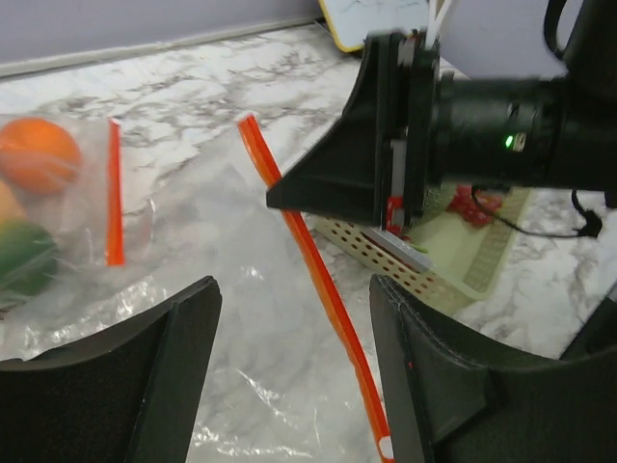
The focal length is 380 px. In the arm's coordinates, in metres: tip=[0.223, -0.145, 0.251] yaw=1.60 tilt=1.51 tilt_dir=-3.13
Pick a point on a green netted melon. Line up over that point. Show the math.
Green netted melon: at (29, 250)
Where the gripper would land: (245, 412)
Gap right in the picture ≈ -0.192 m
Gap up in the picture ≈ 0.103 m
Picture right, in the arm's axes = (cos(yaw), sin(yaw)) = (cos(1.60), sin(1.60)) = (-0.029, 1.000)
Picture up, in the arm's axes = (-sin(yaw), cos(yaw)) = (-1.000, -0.029)
Move = gap right × picture right + gap up × picture up = -0.192 × (-0.029, 1.000) + 0.103 × (-1.000, -0.029) = (-0.097, -0.195) m
New position = tip + move = (0.223, -0.145) + (-0.097, -0.195) = (0.126, -0.340) m
Length of the move = √((-0.097)² + (-0.195)²) = 0.218 m
Lined up already (within 0.02 m)? 0.218 ≥ 0.02, so no
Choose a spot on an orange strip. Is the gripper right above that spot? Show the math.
Orange strip: at (114, 192)
Where the gripper would land: (245, 412)
Gap right in the picture ≈ -0.173 m
Gap up in the picture ≈ 0.230 m
Picture right, in the arm's axes = (cos(yaw), sin(yaw)) = (cos(1.60), sin(1.60)) = (-0.029, 1.000)
Picture up, in the arm's axes = (-sin(yaw), cos(yaw)) = (-1.000, -0.029)
Move = gap right × picture right + gap up × picture up = -0.173 × (-0.029, 1.000) + 0.230 × (-1.000, -0.029) = (-0.225, -0.180) m
New position = tip + move = (0.223, -0.145) + (-0.225, -0.180) = (-0.002, -0.325) m
Length of the move = √((-0.225)² + (-0.180)²) = 0.288 m
Lined up (within 0.02 m)? 0.288 ≥ 0.02, so no
